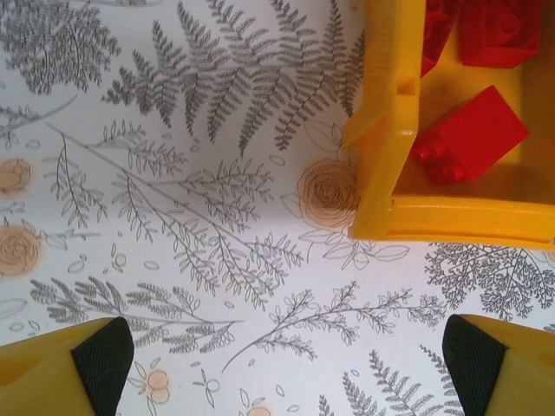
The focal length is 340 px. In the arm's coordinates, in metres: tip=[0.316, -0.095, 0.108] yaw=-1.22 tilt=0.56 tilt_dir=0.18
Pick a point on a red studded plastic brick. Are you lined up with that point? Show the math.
Red studded plastic brick: pixel (474, 134)
Spot straight below the gripper: (268, 287)
Error right in the picture ~ 0.101 m
Error up in the picture ~ 0.076 m
Picture right, in the arm's axes = (cos(yaw), sin(yaw)) = (cos(-1.22), sin(-1.22)) = (0.344, -0.939)
Picture up, in the arm's axes = (-sin(yaw), cos(yaw)) = (0.939, 0.344)
Move = error right * picture right + error up * picture up = 0.101 * (0.344, -0.939) + 0.076 * (0.939, 0.344) = (0.106, -0.069) m
Target = tip + move = (0.316, -0.095) + (0.106, -0.069) = (0.422, -0.164) m
Length of the move = sqrt(0.106**2 + (-0.069)**2) = 0.126 m
Lined up (within 0.02 m)? 0.126 >= 0.02, so no
